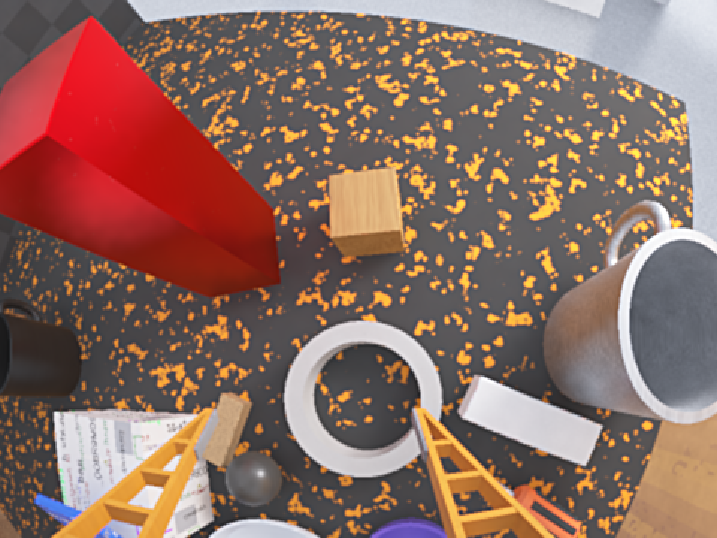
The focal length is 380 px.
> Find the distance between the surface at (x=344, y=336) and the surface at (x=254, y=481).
113 mm
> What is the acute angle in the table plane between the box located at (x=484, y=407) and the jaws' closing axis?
27 degrees
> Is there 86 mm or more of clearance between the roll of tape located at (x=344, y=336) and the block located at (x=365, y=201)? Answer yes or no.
no
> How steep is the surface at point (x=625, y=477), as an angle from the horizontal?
0 degrees
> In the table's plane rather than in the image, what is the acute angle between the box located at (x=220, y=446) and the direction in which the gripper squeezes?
68 degrees
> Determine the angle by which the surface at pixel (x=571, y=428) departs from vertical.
90 degrees
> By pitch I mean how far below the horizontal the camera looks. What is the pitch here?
72 degrees
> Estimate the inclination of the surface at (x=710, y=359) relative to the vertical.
0 degrees
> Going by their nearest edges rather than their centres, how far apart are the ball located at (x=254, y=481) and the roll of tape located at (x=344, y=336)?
26 mm
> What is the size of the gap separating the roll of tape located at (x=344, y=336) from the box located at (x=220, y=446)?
35 mm
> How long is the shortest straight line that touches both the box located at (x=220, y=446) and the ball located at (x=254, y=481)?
8 mm
